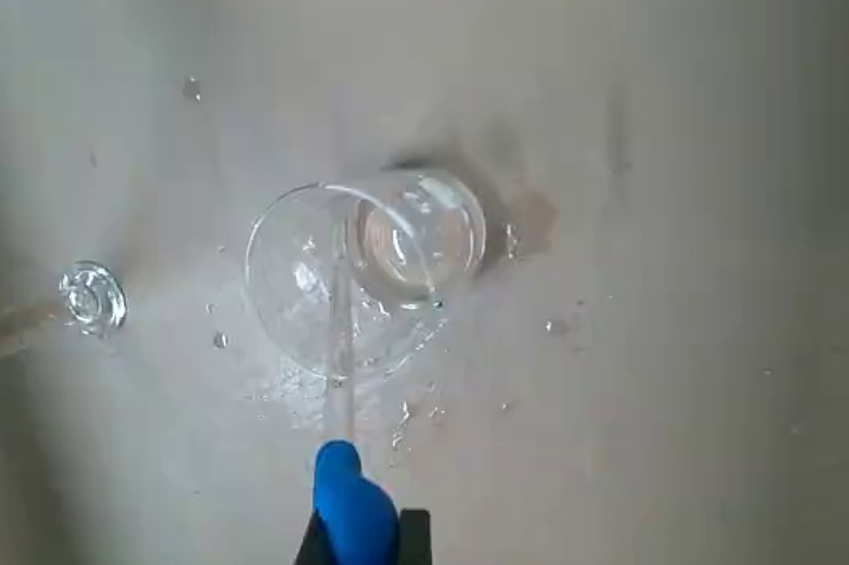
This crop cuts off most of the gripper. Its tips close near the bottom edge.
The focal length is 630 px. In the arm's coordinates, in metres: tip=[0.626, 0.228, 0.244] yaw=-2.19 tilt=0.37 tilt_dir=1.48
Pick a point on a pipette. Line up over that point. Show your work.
Pipette: pixel (348, 486)
Spot straight below the gripper: (524, 295)
Error right in the image ≈ 0.000 m
Error up in the image ≈ 0.022 m, ignoring height (the point only appears below the landing spot because of the viewpoint)
Image right, in the arm's axes = (cos(yaw), sin(yaw)) = (cos(-2.19), sin(-2.19)) = (-0.580, -0.814)
Image up, in the arm's axes = (-sin(yaw), cos(yaw)) = (0.814, -0.580)
Move = error right × image right + error up × image up = 0.000 × (-0.580, -0.814) + 0.022 × (0.814, -0.580) = (0.018, -0.013) m
Target = tip + move = (0.626, 0.228) + (0.018, -0.013) = (0.644, 0.215) m
Distance to move = √(0.018² + (-0.013)²) = 0.022 m
Lined up before the move (within 0.02 m)? 0.022 ≥ 0.02, so no
